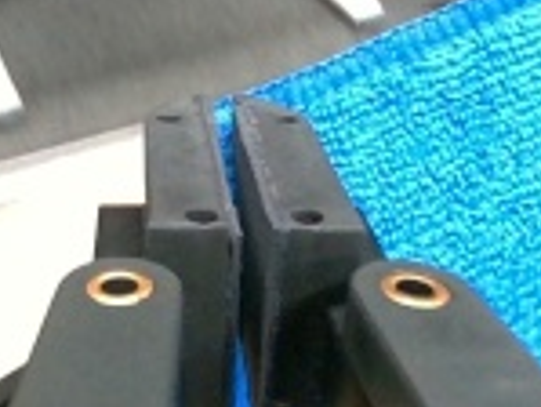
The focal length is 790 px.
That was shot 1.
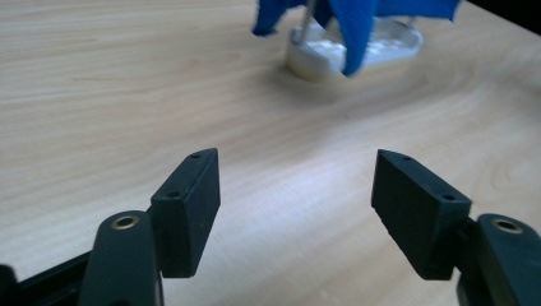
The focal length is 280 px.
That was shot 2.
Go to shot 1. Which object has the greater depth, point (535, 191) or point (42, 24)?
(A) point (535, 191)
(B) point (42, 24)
(B)
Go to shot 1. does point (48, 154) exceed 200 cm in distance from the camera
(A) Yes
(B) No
(B)
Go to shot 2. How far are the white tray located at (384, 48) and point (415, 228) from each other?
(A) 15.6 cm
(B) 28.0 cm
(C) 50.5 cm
(B)
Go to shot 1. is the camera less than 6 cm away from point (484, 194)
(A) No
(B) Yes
(A)
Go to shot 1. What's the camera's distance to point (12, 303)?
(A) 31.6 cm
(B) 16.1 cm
(A)
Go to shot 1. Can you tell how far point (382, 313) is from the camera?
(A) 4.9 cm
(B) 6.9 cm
(B)
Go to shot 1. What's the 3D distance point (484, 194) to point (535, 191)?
1.1 cm
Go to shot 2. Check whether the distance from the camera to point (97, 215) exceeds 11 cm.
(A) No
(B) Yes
(B)
